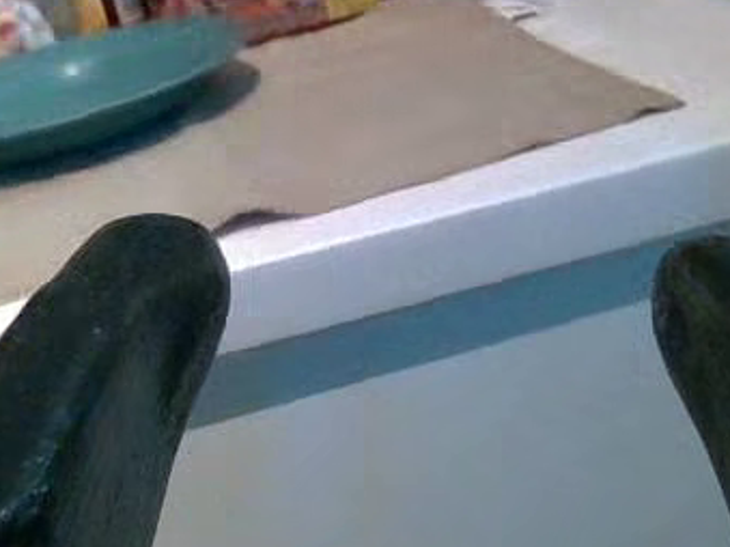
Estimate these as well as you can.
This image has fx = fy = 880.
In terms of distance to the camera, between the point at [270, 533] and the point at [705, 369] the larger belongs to the point at [270, 533].
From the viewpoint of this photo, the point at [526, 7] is 56.8 cm away.
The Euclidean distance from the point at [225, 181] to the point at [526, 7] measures 28.1 cm.
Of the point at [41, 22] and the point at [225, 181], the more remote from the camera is the point at [41, 22].
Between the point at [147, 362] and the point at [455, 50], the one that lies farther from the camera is the point at [455, 50].
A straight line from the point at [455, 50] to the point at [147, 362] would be 45.8 cm long.
